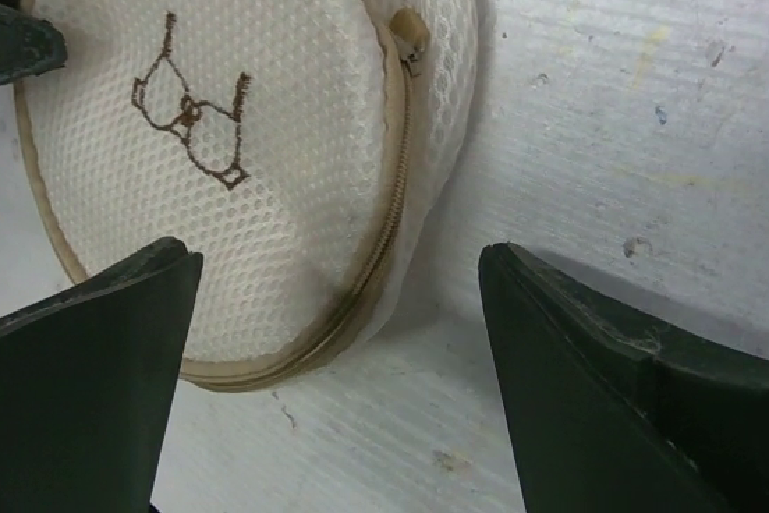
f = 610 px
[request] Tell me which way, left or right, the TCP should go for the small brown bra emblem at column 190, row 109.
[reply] left
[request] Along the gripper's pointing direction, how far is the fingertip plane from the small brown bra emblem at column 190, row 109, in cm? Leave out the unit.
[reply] 5.6
